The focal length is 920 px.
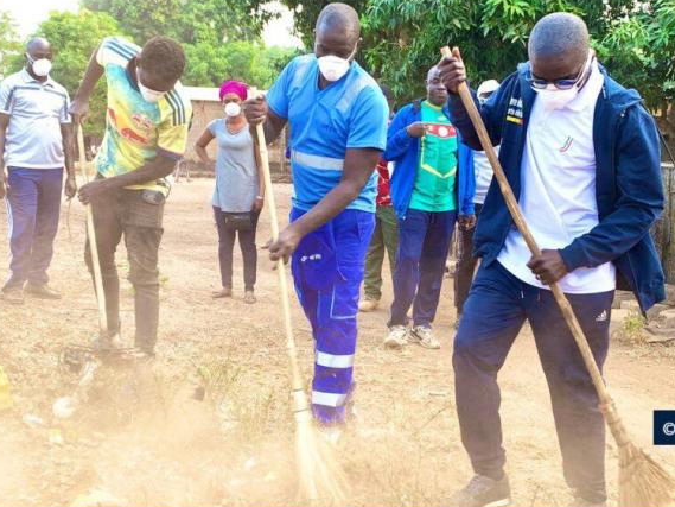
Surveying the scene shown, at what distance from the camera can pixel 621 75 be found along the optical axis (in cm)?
790

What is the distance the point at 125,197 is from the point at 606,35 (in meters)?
3.91

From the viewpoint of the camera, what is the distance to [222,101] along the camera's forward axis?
7028 millimetres

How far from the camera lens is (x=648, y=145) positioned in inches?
116

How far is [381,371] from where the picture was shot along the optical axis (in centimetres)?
548

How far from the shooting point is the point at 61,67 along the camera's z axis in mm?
7344

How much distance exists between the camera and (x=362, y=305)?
724 centimetres

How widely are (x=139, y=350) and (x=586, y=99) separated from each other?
7.79ft

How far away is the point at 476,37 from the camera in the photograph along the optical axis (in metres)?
7.18

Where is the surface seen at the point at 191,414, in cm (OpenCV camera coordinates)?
(-68, 75, 425)

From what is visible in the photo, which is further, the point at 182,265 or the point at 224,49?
the point at 224,49

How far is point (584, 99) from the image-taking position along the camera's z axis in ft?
9.93

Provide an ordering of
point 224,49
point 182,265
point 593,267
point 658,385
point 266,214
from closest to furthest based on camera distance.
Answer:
point 593,267, point 658,385, point 182,265, point 266,214, point 224,49

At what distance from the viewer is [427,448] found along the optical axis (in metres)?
4.12

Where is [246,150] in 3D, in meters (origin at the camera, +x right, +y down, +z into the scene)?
(-0.71, -0.80, 7.11)

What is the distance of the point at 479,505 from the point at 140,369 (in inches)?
68.7

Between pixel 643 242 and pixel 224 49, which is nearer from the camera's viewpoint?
pixel 643 242

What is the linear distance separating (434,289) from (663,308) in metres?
1.92

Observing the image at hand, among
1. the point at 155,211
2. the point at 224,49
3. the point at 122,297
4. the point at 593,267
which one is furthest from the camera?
the point at 224,49

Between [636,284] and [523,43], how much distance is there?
14.2ft

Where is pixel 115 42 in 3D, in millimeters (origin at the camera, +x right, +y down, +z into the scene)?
(-1088, -1036, 4502)

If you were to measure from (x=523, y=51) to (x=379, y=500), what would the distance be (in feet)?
16.8

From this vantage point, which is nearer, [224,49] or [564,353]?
[564,353]
